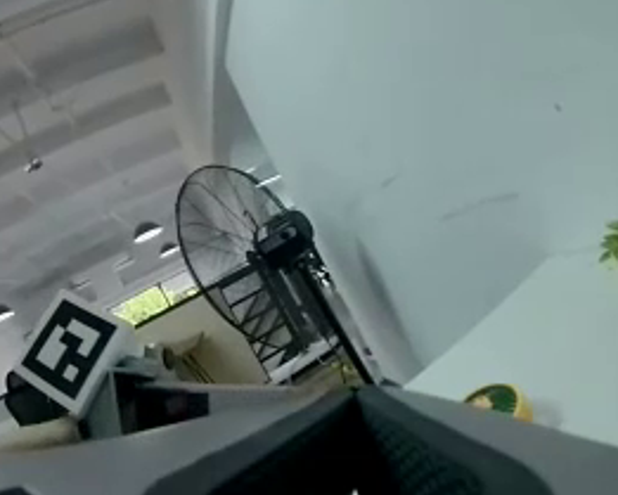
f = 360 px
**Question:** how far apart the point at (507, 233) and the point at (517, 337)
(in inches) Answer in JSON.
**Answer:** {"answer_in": 12.0}

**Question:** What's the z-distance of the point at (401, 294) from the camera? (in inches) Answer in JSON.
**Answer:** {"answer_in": 49.9}

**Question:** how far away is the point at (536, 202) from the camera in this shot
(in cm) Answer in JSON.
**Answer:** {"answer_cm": 56.6}

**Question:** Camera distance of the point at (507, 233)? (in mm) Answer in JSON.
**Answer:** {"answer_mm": 668}

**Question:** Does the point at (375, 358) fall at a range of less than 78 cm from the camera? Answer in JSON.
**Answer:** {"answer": false}

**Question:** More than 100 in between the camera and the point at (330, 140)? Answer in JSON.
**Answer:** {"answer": false}

